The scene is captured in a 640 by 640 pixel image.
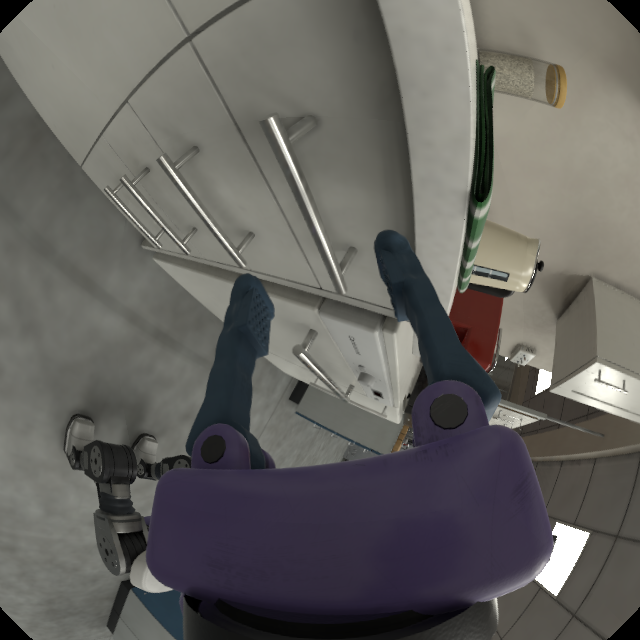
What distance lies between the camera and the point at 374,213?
0.196 m

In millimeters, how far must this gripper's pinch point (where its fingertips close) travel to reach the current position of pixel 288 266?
231

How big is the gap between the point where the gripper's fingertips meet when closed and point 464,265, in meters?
0.110

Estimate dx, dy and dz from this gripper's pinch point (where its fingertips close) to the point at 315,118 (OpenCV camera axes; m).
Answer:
(-0.003, -0.111, 0.003)

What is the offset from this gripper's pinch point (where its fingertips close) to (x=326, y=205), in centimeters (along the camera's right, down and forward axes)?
(0.6, -7.8, 8.0)

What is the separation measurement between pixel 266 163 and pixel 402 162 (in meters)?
0.119

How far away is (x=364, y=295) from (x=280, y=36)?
286 mm

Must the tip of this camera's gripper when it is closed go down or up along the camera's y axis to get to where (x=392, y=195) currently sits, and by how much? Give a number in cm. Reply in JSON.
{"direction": "up", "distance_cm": 6.8}

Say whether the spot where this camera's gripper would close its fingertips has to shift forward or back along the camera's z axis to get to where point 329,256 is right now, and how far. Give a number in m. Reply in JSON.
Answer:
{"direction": "forward", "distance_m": 0.074}

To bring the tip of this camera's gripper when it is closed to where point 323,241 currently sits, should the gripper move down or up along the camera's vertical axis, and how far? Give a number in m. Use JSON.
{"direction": "up", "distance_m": 0.037}

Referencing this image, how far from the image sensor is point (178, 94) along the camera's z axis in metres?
0.143

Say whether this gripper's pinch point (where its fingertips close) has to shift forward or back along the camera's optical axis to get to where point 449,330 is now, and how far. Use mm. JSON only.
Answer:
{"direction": "back", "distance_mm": 62}

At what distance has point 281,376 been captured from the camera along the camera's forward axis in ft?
5.720

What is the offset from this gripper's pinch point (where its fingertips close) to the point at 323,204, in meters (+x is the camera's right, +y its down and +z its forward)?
(0.003, -0.079, 0.080)

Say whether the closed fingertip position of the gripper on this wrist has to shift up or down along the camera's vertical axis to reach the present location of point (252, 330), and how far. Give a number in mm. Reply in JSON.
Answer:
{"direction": "down", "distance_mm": 27}

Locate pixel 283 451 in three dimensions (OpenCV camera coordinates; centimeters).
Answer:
(-33.1, 119.2, 212.8)

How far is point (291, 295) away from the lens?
418 millimetres

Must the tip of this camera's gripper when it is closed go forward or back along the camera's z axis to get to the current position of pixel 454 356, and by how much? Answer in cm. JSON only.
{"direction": "back", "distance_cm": 6.9}

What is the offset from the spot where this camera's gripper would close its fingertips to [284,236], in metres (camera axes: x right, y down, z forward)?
(-0.042, -0.075, 0.157)

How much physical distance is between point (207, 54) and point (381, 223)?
7.84 inches
